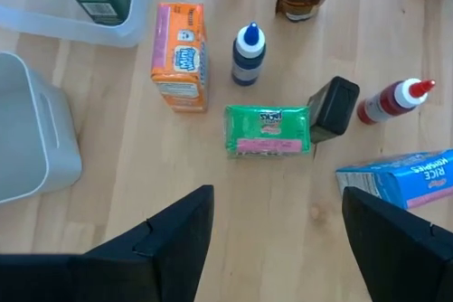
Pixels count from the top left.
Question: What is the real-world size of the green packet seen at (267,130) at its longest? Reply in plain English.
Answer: The length of the green packet seen at (267,130) is about 71 mm.

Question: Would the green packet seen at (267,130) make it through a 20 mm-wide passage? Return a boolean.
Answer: False

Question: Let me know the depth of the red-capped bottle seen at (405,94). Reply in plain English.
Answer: Seen from the camera, the red-capped bottle seen at (405,94) lies at a depth of 290 mm.

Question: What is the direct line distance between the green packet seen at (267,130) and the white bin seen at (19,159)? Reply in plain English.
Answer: A straight line from the green packet seen at (267,130) to the white bin seen at (19,159) would be 299 mm long.

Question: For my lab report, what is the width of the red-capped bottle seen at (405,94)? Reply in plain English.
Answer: In reality, the red-capped bottle seen at (405,94) is 33 mm wide.

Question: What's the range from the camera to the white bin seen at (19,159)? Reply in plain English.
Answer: The distance between the lens and the white bin seen at (19,159) is 337 mm.

